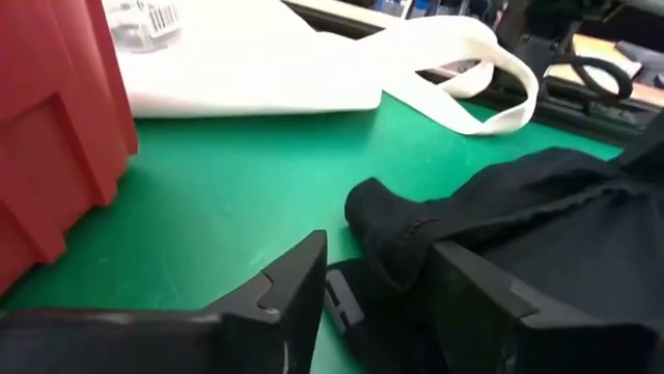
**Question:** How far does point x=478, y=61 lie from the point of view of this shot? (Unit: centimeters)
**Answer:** roughly 29.9 cm

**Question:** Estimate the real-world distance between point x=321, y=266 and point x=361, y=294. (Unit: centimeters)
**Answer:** roughly 6.1 cm

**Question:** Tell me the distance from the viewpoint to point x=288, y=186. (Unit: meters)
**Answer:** roughly 0.197 m

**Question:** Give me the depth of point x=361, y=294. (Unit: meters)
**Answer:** roughly 0.142 m

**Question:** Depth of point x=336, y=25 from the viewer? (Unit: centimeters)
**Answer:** roughly 33.7 cm

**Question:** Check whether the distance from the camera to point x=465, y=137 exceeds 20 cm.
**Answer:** yes

